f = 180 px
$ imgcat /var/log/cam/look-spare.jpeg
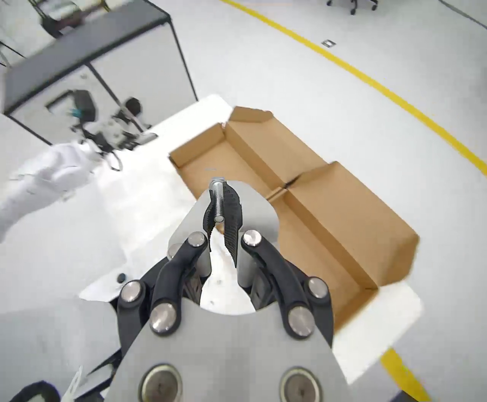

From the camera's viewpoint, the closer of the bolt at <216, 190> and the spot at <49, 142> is the bolt at <216, 190>.
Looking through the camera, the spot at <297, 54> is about 184.1cm away.
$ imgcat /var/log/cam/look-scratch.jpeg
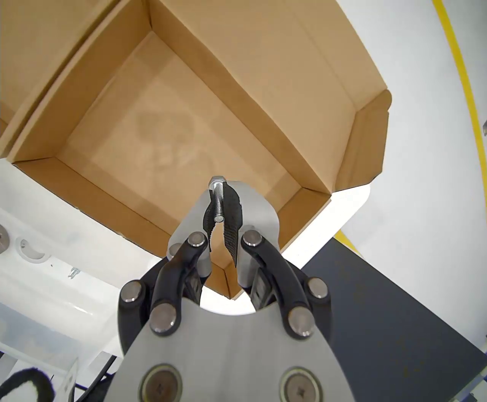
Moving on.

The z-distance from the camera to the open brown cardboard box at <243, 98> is 20.7cm.
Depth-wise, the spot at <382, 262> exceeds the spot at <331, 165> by 128.2cm.
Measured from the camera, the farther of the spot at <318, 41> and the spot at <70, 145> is the spot at <318, 41>.
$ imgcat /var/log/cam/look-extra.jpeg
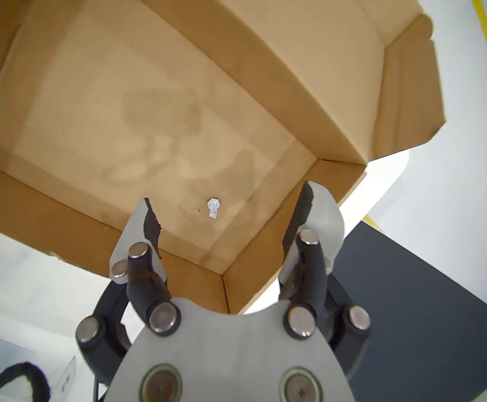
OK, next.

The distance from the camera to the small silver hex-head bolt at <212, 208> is 20.9cm.
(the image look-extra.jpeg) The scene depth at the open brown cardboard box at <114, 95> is 16.1cm.
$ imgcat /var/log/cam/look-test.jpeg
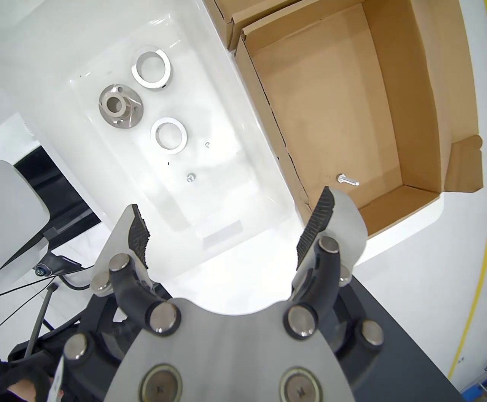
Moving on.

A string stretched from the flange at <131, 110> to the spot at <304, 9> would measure 23.8cm.
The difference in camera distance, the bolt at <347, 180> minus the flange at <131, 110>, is 5.4cm.
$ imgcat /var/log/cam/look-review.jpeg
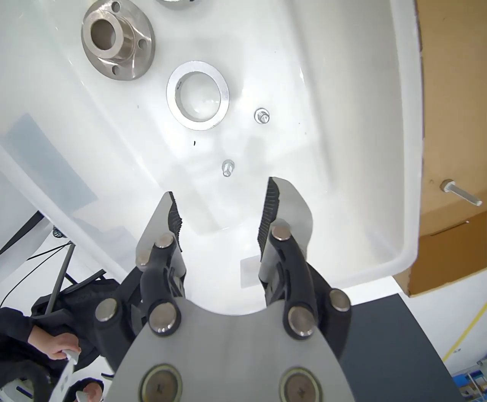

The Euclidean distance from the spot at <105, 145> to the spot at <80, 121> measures 2.9cm.
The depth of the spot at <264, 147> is 17.6cm.
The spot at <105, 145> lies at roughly 17.9cm from the camera.
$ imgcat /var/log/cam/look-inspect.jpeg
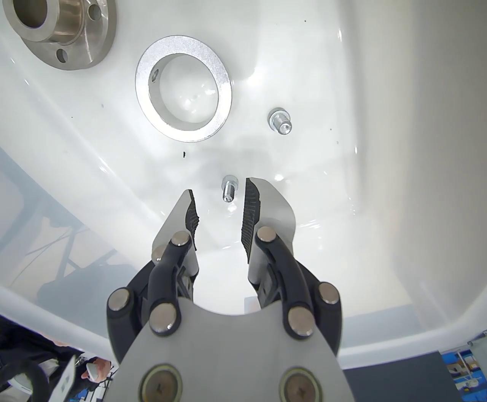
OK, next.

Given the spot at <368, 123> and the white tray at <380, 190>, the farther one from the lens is the white tray at <380, 190>.
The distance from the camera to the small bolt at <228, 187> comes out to 13.3cm.
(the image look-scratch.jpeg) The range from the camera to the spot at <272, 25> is 22.5cm.
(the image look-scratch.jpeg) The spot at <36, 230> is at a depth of 25.2cm.
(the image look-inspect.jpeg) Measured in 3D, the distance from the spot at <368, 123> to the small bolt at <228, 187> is 10.2cm.
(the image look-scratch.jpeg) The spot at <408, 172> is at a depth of 125.1cm.
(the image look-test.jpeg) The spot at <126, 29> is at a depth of 21.7cm.
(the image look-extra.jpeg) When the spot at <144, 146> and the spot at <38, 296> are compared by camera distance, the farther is the spot at <38, 296>.
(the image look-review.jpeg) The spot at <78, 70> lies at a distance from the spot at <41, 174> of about 10.2cm.
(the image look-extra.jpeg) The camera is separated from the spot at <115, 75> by 15.6cm.
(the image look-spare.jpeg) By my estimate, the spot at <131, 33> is 63.9cm from the camera.
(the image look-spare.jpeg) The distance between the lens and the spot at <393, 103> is 144.4cm.
